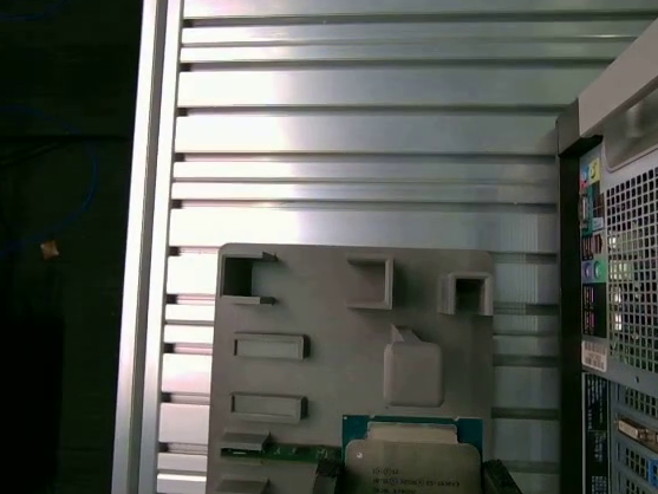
depth at the surface at x=351, y=223 (m) ... 0.376
the cpu located at x=415, y=488 to the grey fixture plate located at x=323, y=309 straight line (m) ... 0.242
the grey fixture plate located at x=323, y=309 z distance from camera (m) ... 0.366
the surface at x=126, y=34 range from camera (m) ... 1.298
the cpu located at x=415, y=488 depth (m) ... 0.127
direct distance the surface at x=351, y=223–the surface at x=359, y=88 (m) ... 0.113
front-most of the surface at x=62, y=291, the surface at x=232, y=358 ... surface at x=232, y=358
the surface at x=610, y=39 observed depth (m) ... 0.363
